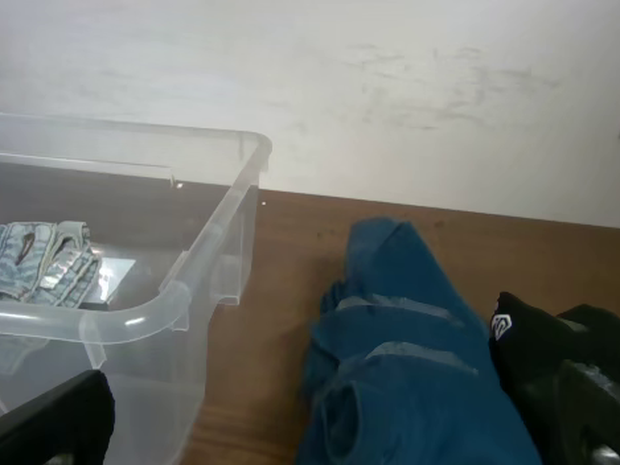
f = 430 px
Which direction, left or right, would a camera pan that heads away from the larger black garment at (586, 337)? left
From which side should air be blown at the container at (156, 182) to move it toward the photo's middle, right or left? left
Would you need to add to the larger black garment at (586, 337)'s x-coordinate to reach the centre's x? no
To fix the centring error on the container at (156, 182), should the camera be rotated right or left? left
